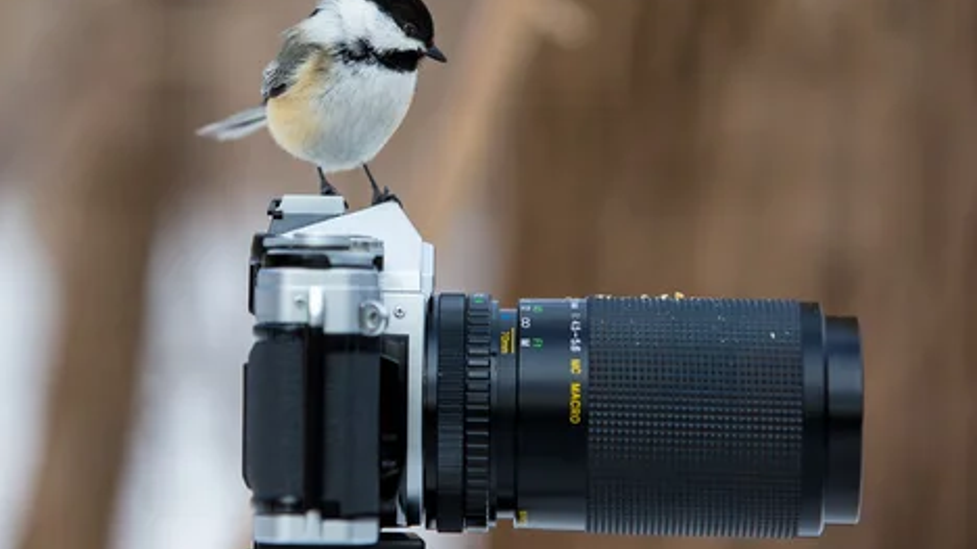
The ribbed rubber grip on lens at (694,416) has a width of 60 millimeters.
Along its longest axis, the telephoto zoom lens at (641,416) measures 110 millimeters.
Width-wise, the telephoto zoom lens at (641,416) comes in at 60 millimeters.
Going straight from the ribbed rubber grip on lens at (694,416) to the telephoto zoom lens at (641,416) covers 13 millimeters.
The picture puts the ribbed rubber grip on lens at (694,416) at a depth of 571 millimeters.
